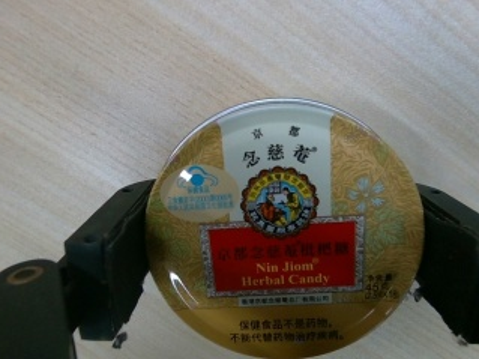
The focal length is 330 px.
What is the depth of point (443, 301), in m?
0.07
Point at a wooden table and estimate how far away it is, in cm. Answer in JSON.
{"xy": [41, 89], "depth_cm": 9.8}
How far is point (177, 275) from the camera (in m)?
0.07
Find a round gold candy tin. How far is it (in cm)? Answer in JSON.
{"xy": [286, 230], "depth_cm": 7.0}
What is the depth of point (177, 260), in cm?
7.3
